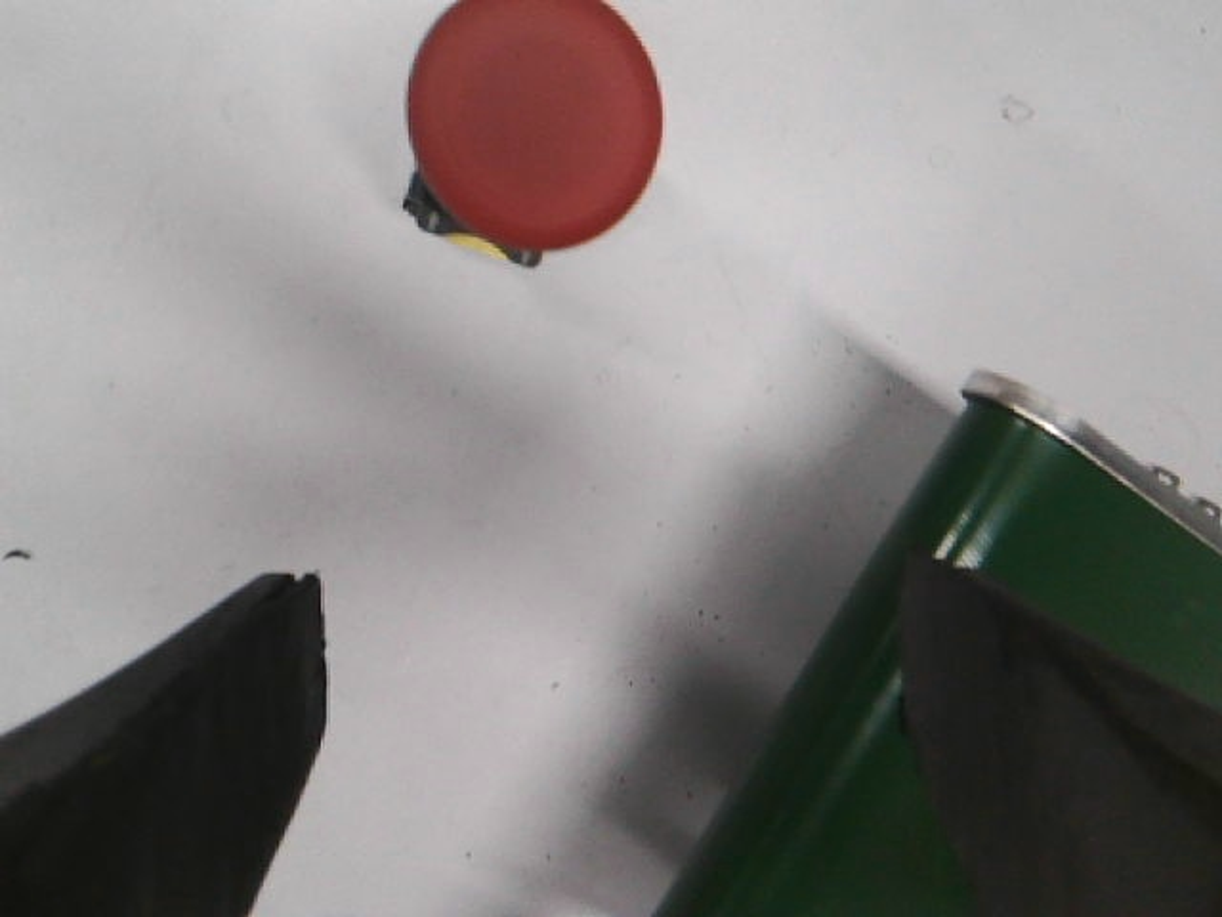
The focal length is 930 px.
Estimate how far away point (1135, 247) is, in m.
0.254
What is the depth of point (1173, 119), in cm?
25.1
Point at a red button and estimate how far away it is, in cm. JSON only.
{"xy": [531, 94], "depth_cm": 13.8}
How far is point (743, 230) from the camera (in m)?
0.228
